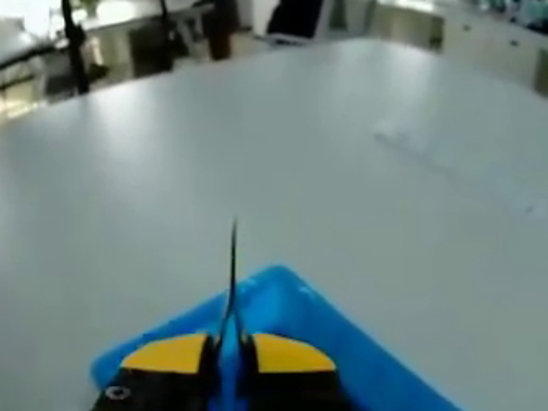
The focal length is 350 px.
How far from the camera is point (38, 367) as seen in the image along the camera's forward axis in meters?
0.183

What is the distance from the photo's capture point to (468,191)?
14.21 inches

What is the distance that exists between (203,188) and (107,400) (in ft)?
1.005

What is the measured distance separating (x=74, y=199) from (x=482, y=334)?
0.405 meters

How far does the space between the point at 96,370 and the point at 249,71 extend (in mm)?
655

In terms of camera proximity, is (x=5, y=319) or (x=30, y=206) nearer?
(x=5, y=319)

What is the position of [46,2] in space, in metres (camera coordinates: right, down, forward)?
(-0.486, -0.436, 0.545)

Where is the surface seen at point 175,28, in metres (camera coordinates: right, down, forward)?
(-0.635, -1.169, 2.034)

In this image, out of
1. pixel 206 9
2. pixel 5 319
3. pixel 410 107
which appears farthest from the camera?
pixel 206 9

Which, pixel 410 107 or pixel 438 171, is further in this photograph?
pixel 410 107

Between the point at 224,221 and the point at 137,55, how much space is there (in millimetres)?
2602

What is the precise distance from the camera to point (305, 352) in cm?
9.5

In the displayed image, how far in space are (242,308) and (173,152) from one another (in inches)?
10.83

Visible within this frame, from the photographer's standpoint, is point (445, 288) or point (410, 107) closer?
point (445, 288)

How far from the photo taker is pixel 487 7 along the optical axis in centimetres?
352.0

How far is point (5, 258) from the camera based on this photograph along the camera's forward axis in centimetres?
25.7

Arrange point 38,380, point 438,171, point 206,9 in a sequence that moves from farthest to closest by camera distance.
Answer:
1. point 206,9
2. point 438,171
3. point 38,380

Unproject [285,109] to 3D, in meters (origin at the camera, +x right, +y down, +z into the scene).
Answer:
(0.020, -0.148, 0.528)

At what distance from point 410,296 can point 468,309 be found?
5.1 cm

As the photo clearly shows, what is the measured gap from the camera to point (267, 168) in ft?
1.284

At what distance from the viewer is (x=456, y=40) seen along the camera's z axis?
2.042 m

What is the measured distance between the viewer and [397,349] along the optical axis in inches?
8.56

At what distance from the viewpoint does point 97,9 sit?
8.029ft
